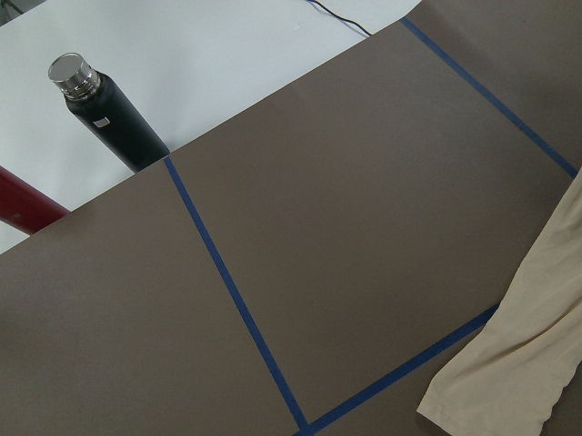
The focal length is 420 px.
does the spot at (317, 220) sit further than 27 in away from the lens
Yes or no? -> No
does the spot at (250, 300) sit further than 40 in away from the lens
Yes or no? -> No
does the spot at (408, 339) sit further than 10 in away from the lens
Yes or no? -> Yes
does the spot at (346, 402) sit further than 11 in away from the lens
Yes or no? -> Yes
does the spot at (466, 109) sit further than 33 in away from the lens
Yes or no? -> No
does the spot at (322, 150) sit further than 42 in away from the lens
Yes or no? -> No
